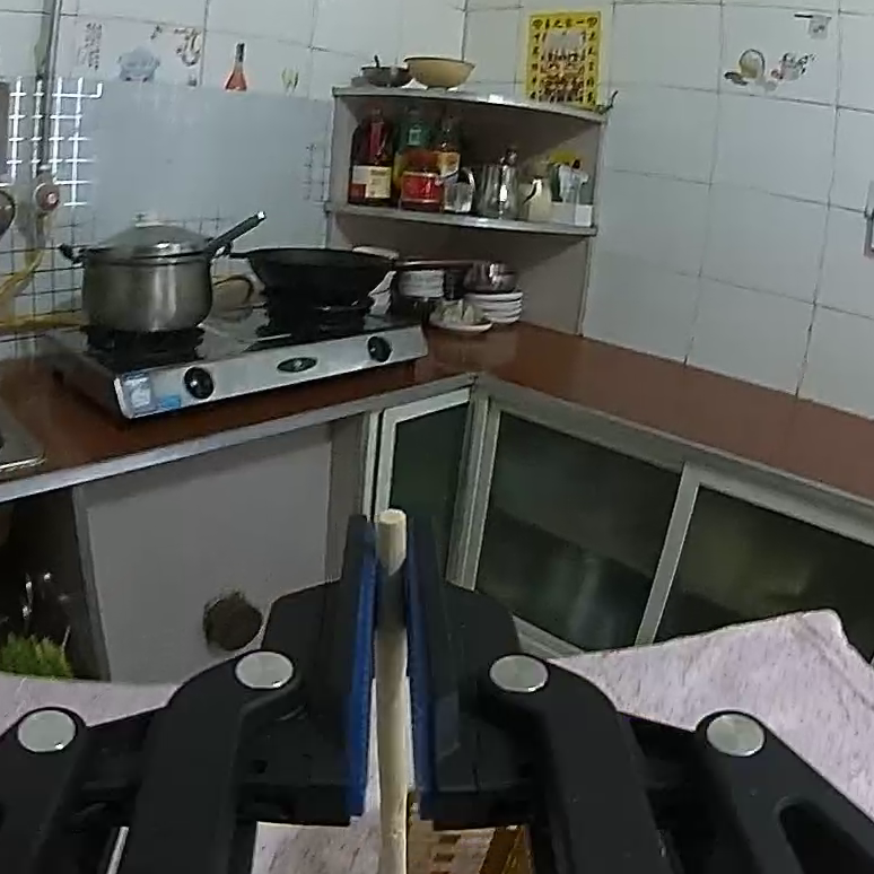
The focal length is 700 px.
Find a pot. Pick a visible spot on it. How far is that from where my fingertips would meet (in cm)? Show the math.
Where the fingertips would meet: at (387, 549), depth ≈ 13.1 cm
Pot: at (147, 280), depth ≈ 112.8 cm
Forward = object depth − fingertip depth = 112.8 − 13.1 = 99.7 cm
Right of the fingertips ≈ -40.8 cm
Down from the fingertips ≈ -18.2 cm
Distance = √(forward² + right² + down²) = √(99.7² + (-40.8)² + (-18.2)²) = 109.3 cm
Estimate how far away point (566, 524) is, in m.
1.490
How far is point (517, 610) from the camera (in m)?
1.607
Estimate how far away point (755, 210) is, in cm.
156.5
